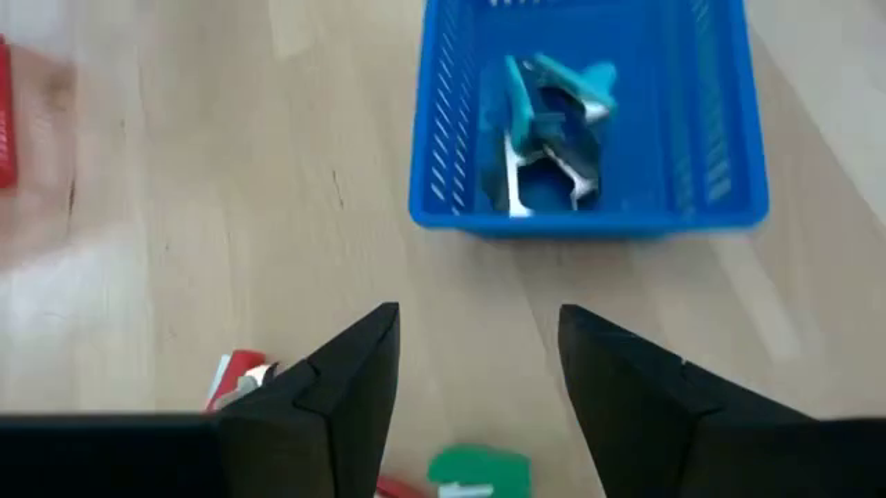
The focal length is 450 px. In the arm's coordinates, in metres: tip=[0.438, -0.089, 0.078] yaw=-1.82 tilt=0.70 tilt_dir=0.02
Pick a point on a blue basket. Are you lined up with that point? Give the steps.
Blue basket: at (684, 165)
Going straight down, the gripper lands at: (511, 354)
Error right in the image ~ 0.075 m
Error up in the image ~ 0.074 m
Image right, in the arm's axes = (cos(yaw), sin(yaw)) = (cos(-1.82), sin(-1.82)) = (-0.247, -0.969)
Image up, in the arm's axes = (-sin(yaw), cos(yaw)) = (0.969, -0.247)
Move = error right * image right + error up * image up = 0.075 * (-0.247, -0.969) + 0.074 * (0.969, -0.247) = (0.053, -0.091) m
New position = tip + move = (0.438, -0.089) + (0.053, -0.091) = (0.491, -0.180) m
Distance to move = sqrt(0.053**2 + (-0.091)**2) = 0.105 m
Lined up (within 0.02 m)? 0.105 >= 0.02, so no
